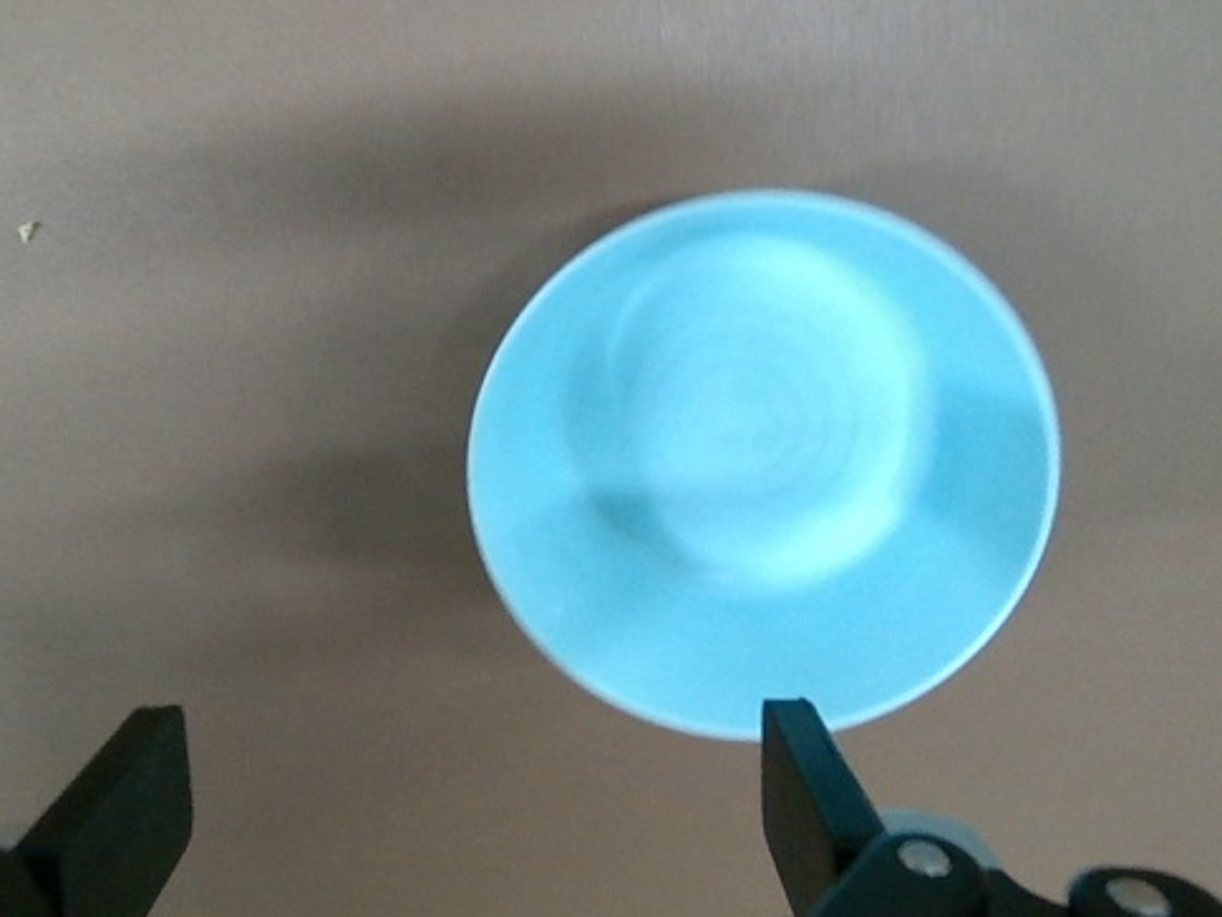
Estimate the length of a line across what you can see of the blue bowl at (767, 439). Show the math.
Real size ≈ 12.9 cm
Opposite edges: (468, 495), (1057, 430)
Size in the image = √((1057 − 468)² + (495 − 430)²) = 593 px
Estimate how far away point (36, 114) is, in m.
0.25
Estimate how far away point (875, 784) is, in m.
0.27
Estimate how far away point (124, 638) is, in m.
0.29
